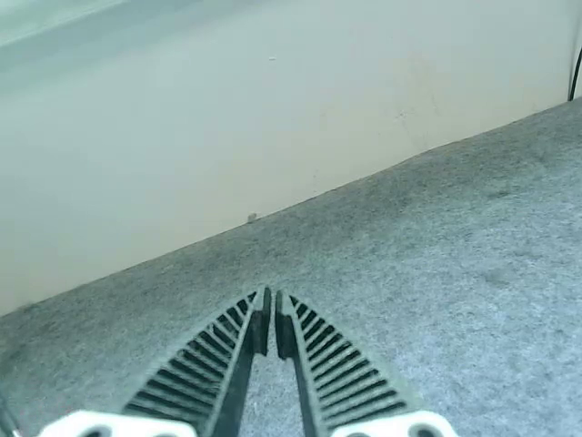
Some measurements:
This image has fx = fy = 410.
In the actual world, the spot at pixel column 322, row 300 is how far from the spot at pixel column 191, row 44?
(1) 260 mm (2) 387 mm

1

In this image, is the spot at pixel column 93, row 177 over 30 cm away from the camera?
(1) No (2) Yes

2

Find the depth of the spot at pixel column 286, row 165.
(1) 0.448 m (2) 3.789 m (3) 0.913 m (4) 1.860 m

1

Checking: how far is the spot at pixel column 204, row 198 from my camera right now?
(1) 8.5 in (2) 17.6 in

2

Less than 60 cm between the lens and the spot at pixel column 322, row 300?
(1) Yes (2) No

1

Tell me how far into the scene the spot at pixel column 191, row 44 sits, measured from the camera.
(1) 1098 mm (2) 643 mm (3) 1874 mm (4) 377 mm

4

